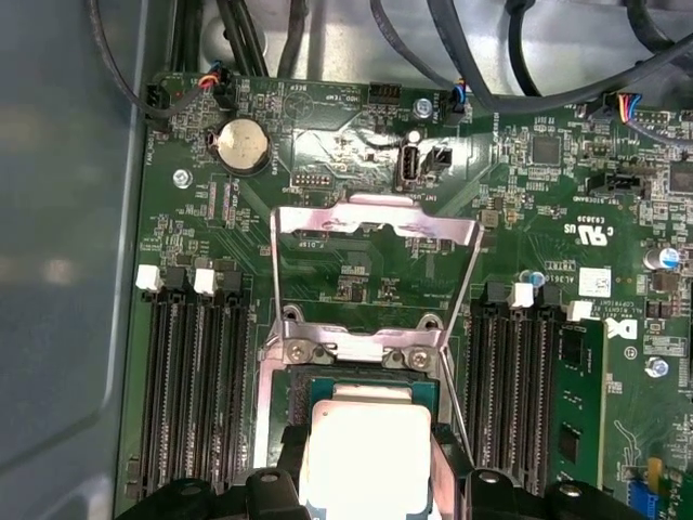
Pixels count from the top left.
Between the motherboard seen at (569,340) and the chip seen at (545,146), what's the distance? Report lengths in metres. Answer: 0.078 m
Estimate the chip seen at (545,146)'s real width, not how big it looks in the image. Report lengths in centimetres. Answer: 1.2 cm
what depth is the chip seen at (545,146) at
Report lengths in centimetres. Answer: 17.4 cm
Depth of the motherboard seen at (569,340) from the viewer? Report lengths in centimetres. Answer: 15.7 cm
